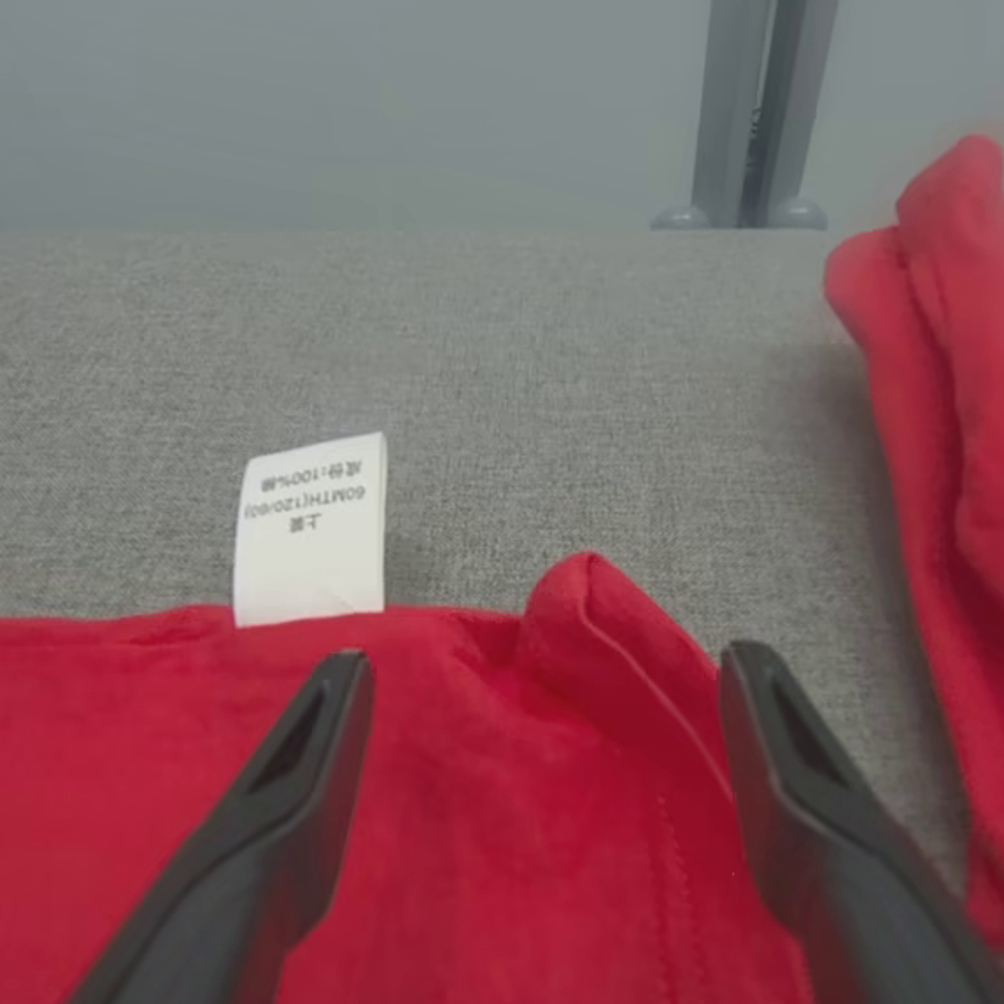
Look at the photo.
### Estimate the white label's real width, not how big it looks in the image. Use millimetres.
25

### The grey metal post or the white label: which one is farther away from the camera?
grey metal post

